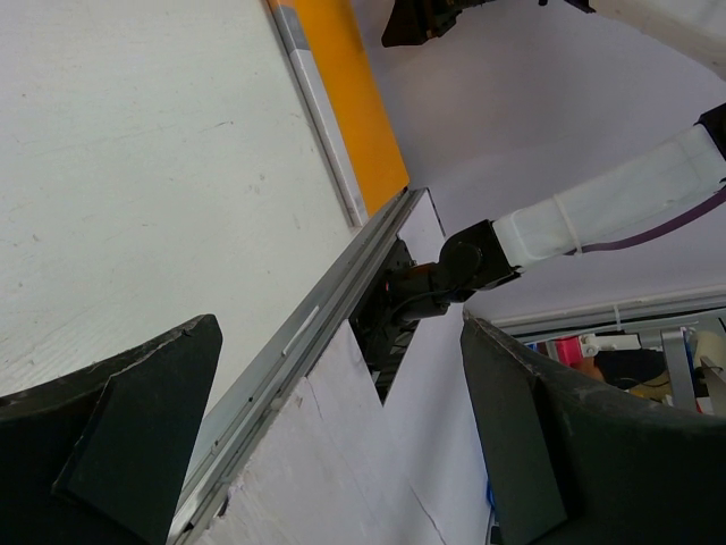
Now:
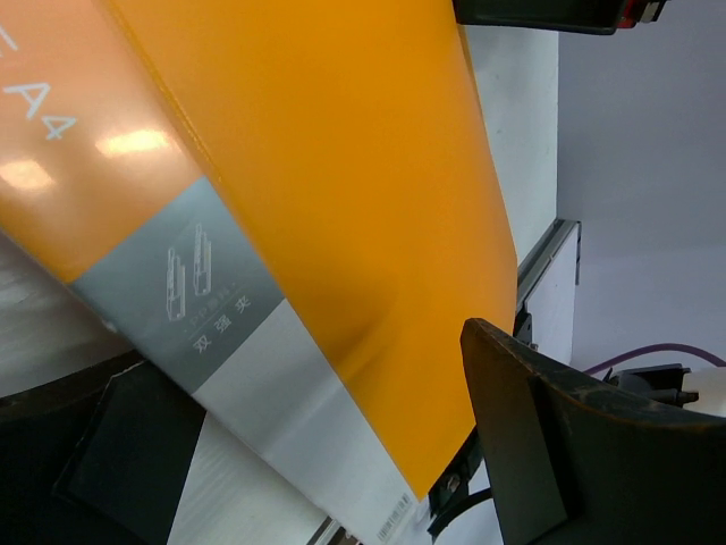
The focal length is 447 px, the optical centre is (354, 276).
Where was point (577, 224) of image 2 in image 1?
[426, 189]
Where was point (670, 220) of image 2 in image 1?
[479, 165]
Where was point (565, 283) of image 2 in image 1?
[432, 232]
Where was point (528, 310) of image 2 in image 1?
[400, 238]
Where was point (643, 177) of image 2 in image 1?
[451, 142]
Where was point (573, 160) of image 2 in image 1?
[404, 145]
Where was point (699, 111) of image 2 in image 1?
[462, 90]
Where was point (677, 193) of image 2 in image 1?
[475, 146]
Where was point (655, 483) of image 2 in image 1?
on the gripper
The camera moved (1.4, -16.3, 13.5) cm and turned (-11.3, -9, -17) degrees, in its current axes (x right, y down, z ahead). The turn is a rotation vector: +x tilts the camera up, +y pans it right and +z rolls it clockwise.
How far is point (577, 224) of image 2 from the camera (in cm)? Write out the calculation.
Match in image 1: (426, 189)
Lens distortion: small
Without the rotation = (426, 189) rotated by (11.3, 9, 17) degrees = (545, 127)
Parallax in y = 127 - 224 = -97 px
Pixels from centre = 127 - 276 = -149 px
Depth = (focal length * move down - pixels from centre * move ahead) / parallax = (447 * (-16.3) - (-149) * 13.5) / (-97) = (-7286.1 - (-2011.5)) / (-97) = -5274.6 / (-97) = 54.4 cm
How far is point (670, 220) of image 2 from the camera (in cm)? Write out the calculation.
Match in image 1: (479, 165)
Lens distortion: small
Without the rotation = (479, 165) rotated by (11.3, 9, 17) degrees = (615, 115)
Parallax in y = 115 - 220 = -105 px
Pixels from centre = 115 - 276 = -161 px
Depth = (focal length * move down - pixels from centre * move ahead) / parallax = (447 * (-16.3) - (-161) * 13.5) / (-105) = (-7286.1 - (-2173.5)) / (-105) = -5112.6 / (-105) = 48.7 cm
